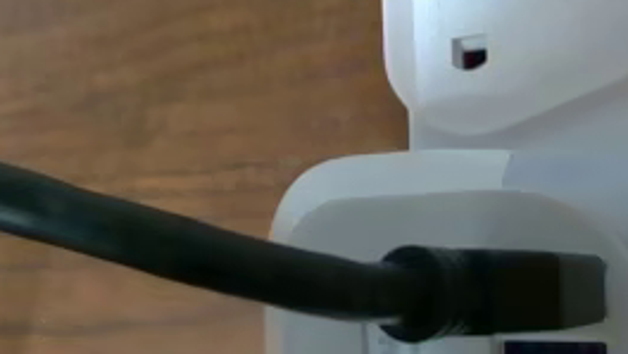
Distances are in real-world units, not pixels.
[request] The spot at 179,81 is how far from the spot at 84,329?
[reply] Straight line: 7 cm.
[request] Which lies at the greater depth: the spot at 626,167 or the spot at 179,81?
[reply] the spot at 179,81
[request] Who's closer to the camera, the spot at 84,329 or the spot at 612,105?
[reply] The spot at 612,105.
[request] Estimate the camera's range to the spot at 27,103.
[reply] Somewhere near 22 cm.
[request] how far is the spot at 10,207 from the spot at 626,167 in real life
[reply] I get 8 cm.
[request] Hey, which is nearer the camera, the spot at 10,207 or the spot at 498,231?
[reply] the spot at 10,207
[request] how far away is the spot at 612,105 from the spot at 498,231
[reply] 4 cm or so.
